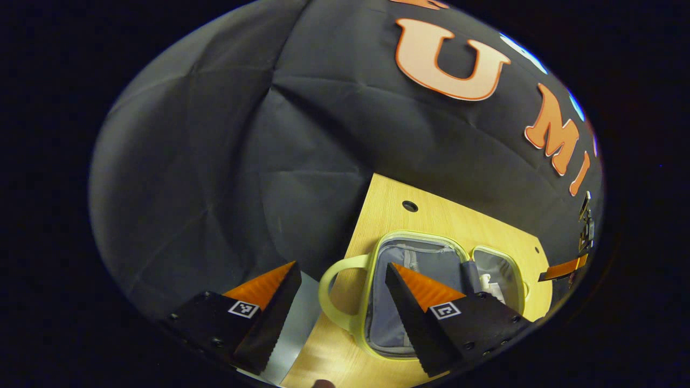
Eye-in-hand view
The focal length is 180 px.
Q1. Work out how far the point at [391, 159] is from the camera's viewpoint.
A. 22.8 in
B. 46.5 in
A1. A

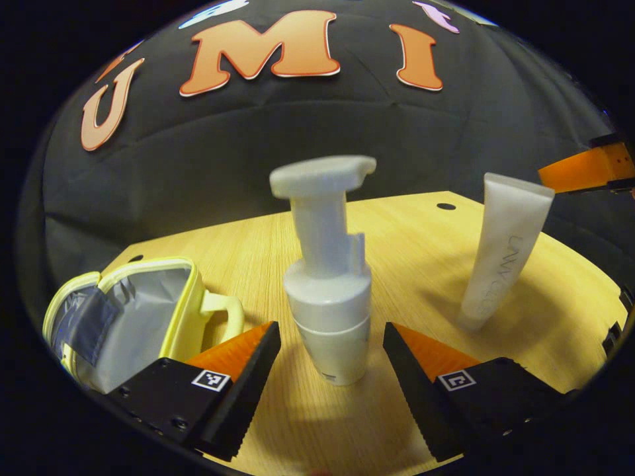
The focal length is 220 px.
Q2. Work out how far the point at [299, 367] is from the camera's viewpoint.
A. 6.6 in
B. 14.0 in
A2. A

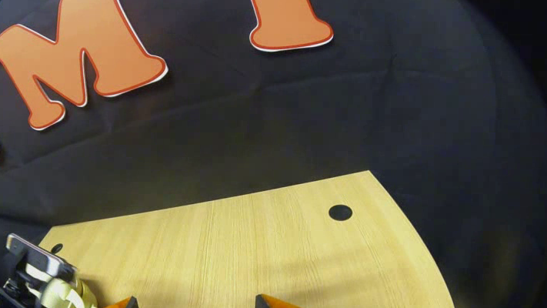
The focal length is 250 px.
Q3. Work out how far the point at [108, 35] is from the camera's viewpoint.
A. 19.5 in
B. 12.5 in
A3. B

